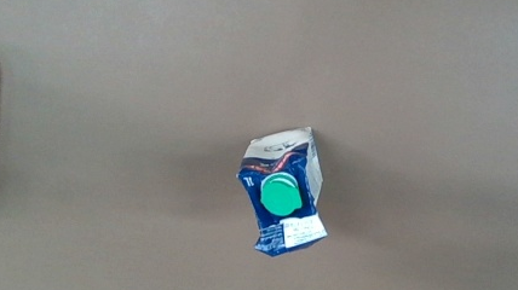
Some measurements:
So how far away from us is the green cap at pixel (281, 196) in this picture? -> 38.0 centimetres
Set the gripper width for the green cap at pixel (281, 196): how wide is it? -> 3.3 centimetres
